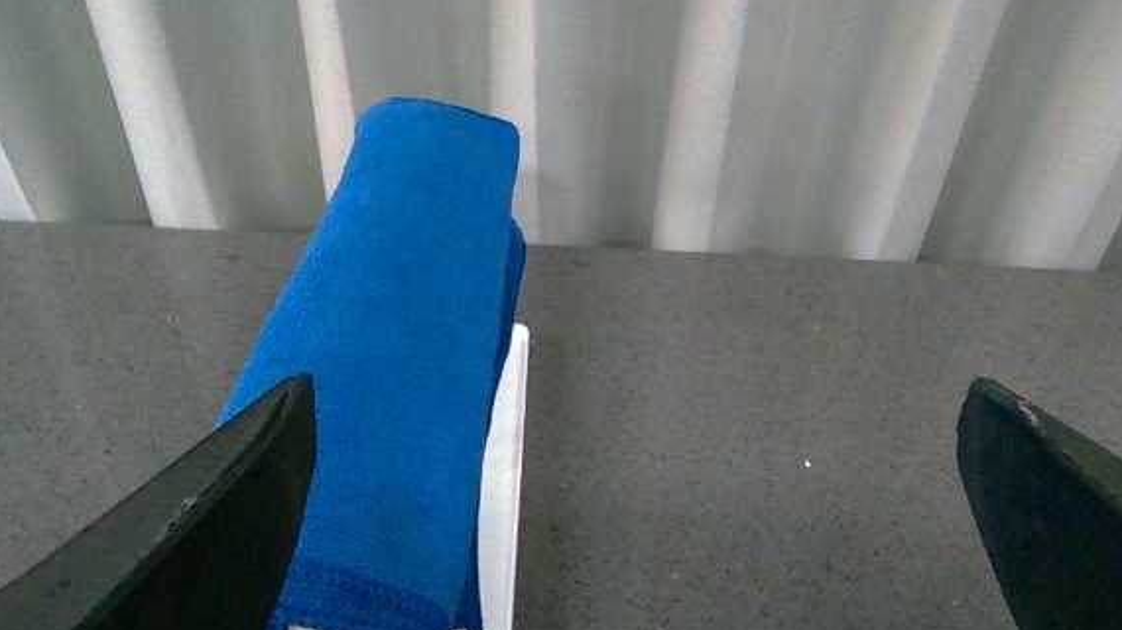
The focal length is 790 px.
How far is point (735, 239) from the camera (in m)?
0.692
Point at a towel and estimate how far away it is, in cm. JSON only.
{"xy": [394, 310], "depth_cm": 33.3}
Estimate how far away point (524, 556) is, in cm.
41.3
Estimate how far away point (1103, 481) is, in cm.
7.8
